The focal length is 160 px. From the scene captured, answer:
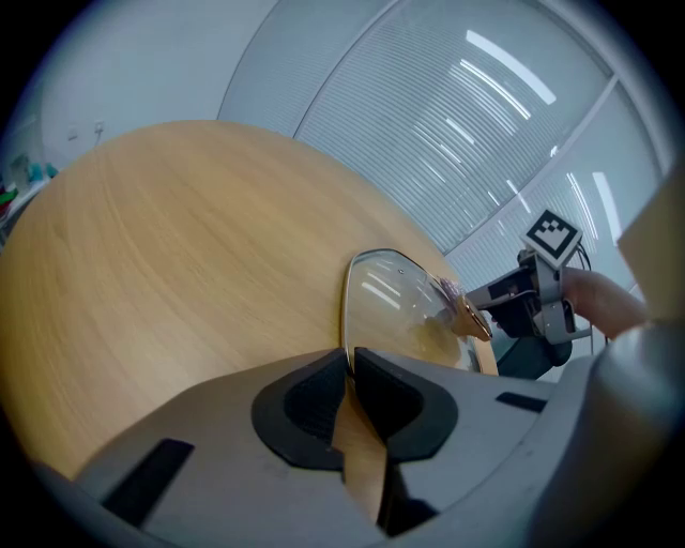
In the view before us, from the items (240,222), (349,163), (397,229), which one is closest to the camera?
(240,222)

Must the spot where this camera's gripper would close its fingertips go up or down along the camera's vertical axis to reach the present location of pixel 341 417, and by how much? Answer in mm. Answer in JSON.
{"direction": "down", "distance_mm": 40}

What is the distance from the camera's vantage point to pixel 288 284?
12.8cm

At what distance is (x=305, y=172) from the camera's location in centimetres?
30.2

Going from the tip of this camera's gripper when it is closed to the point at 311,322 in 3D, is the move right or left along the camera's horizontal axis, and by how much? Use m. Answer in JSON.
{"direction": "left", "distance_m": 0.033}

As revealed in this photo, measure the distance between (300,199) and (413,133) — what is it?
678mm

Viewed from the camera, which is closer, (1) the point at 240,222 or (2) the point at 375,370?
(2) the point at 375,370

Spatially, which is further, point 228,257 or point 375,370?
point 228,257

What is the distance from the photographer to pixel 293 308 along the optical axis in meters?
0.12

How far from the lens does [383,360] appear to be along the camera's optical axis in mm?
90

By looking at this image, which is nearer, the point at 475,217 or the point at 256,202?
the point at 256,202

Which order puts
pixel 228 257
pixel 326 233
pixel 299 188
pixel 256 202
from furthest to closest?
pixel 299 188
pixel 326 233
pixel 256 202
pixel 228 257

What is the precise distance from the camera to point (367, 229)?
294mm

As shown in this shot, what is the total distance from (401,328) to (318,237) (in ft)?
0.47

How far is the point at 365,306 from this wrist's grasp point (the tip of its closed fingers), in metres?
0.06

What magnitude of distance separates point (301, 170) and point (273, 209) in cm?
18.8

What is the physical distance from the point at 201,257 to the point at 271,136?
48.3cm

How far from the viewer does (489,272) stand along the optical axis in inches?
24.39

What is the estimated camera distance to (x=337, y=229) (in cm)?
22.8

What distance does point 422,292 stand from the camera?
0.836ft

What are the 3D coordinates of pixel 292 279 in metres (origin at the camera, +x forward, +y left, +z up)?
(0.133, 0.044, -0.006)

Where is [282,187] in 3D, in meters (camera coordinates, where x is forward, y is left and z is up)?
(0.214, 0.092, 0.126)

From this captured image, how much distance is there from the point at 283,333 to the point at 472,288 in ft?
2.97

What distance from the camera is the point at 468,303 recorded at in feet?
0.50

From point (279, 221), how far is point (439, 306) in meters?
0.29

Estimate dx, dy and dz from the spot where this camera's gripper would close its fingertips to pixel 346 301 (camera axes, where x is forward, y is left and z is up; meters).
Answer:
(0.039, 0.006, 0.027)

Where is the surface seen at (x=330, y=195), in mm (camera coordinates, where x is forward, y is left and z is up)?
(296, 27, 152)
